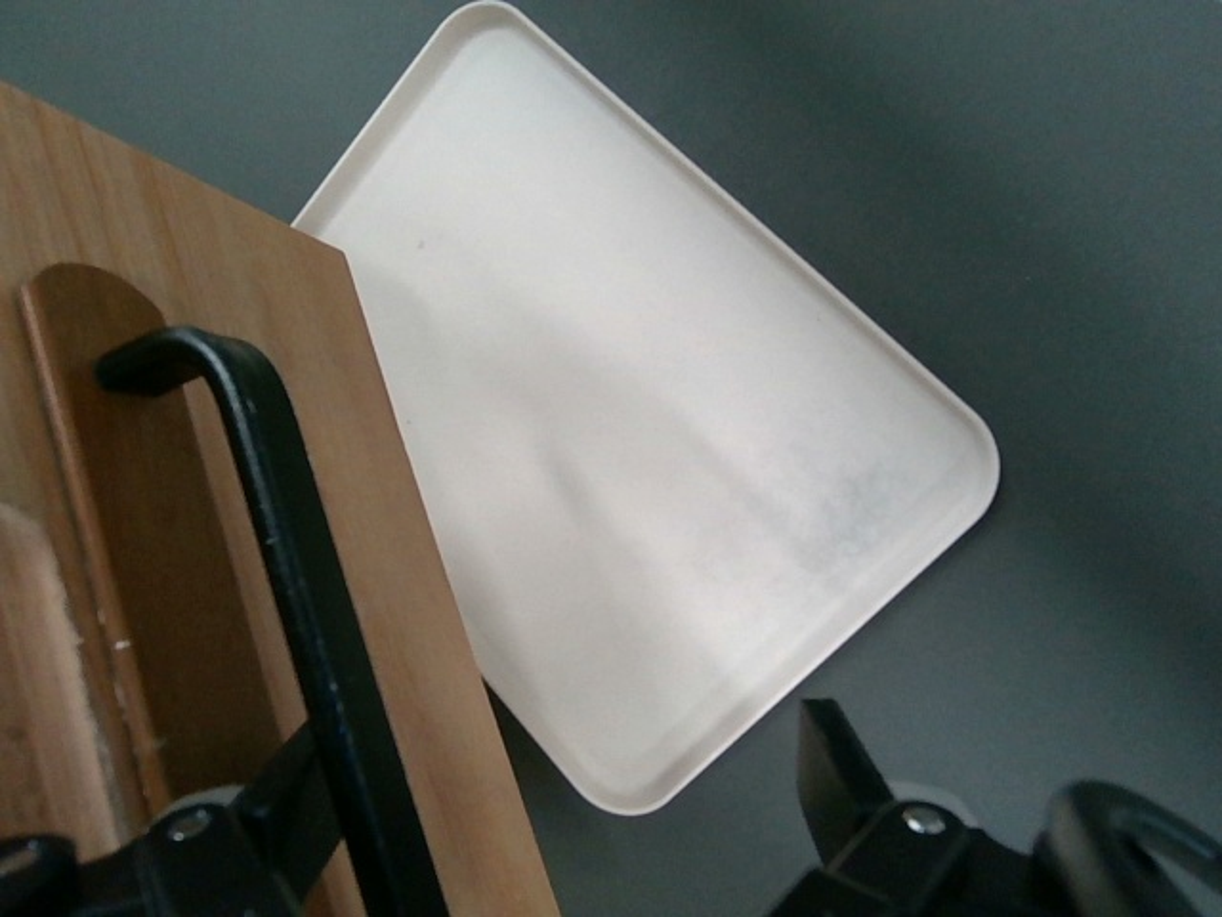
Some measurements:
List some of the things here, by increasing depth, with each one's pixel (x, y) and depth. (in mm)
wooden box with handle: [146, 665], 135 mm
white plastic tray: [665, 467], 376 mm

